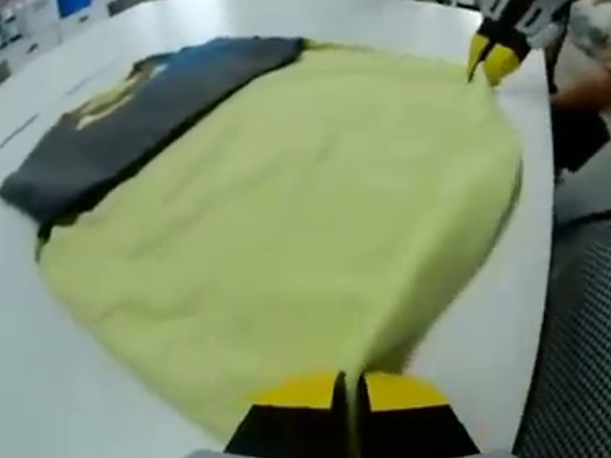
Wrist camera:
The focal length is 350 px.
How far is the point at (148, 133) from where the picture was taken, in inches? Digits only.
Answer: 9.9
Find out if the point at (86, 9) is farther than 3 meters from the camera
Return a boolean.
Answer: false
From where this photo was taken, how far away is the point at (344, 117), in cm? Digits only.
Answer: 24.9
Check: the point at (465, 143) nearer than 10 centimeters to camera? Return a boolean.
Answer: false
